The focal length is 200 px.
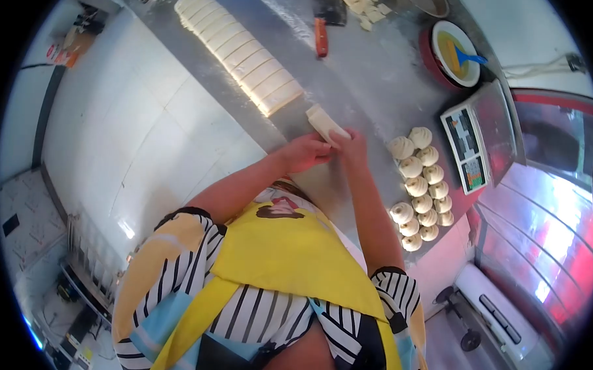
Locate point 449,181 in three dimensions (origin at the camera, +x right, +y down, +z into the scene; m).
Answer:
(0.577, -0.016, 0.599)

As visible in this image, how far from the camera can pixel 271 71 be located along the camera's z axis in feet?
1.403

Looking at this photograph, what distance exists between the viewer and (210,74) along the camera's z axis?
44.8 centimetres

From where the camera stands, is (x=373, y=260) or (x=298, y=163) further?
(x=298, y=163)

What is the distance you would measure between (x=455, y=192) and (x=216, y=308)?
2.739 ft

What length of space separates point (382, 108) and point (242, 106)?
0.379 metres

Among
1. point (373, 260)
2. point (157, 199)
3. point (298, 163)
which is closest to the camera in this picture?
point (373, 260)

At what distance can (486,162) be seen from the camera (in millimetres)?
459

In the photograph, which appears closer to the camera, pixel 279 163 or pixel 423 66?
pixel 279 163

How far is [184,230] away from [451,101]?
2.625 ft

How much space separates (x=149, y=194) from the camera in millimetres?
1312

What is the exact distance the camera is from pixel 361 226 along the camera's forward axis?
15.38 inches

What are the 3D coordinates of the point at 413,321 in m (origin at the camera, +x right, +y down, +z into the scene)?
(0.185, 0.221, 0.227)

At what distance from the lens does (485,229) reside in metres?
1.692

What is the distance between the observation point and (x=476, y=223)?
1.869 metres

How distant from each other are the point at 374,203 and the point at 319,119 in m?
0.227

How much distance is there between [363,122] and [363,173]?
189 millimetres

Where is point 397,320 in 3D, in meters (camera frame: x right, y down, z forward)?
(0.141, 0.192, 0.210)

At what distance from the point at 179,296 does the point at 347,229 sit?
532mm

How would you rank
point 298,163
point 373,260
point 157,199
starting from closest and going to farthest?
point 373,260
point 298,163
point 157,199

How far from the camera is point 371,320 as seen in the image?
0.619 ft

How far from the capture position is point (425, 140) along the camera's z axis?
1.549ft
